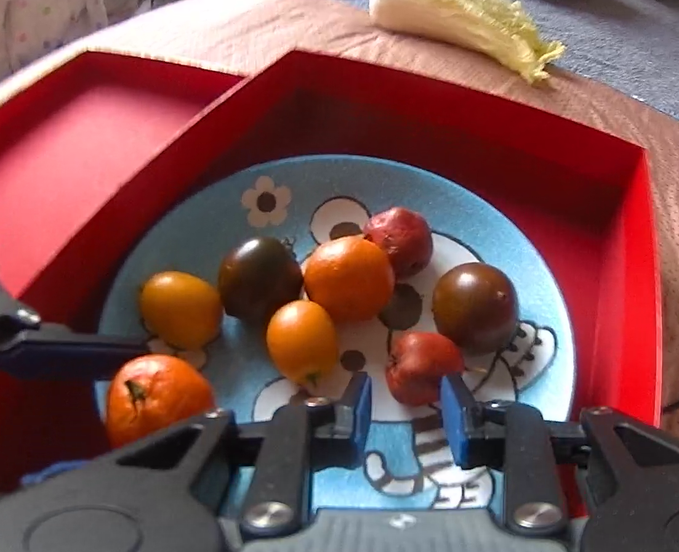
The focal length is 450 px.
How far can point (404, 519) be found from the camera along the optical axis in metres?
0.05

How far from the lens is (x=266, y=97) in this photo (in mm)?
275

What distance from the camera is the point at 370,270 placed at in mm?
193

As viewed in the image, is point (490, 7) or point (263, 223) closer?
point (263, 223)

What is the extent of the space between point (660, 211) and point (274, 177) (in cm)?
27.0

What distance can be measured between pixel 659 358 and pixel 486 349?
0.07 metres

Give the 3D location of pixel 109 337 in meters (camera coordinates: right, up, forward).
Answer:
(-0.082, -0.021, 0.146)

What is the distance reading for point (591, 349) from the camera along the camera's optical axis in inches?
7.97

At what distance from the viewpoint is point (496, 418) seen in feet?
0.33

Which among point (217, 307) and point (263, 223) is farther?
point (263, 223)

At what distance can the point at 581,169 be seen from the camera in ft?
0.81

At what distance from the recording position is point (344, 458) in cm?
9.9

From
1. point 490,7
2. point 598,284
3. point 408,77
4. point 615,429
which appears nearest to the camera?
point 615,429

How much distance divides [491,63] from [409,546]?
43.7 cm

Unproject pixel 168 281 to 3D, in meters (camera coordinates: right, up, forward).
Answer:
(-0.074, -0.002, 0.188)

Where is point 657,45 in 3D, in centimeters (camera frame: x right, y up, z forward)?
(49.6, 37.6, 53.3)

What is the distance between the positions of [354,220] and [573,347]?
0.13 meters

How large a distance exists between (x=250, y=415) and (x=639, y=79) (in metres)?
0.56

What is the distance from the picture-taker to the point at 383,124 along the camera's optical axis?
282mm

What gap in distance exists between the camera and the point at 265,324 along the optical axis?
0.21 metres

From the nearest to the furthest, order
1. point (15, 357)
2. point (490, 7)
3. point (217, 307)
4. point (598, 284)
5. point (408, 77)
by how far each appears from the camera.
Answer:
point (15, 357) < point (217, 307) < point (598, 284) < point (408, 77) < point (490, 7)

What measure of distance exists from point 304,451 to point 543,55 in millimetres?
440
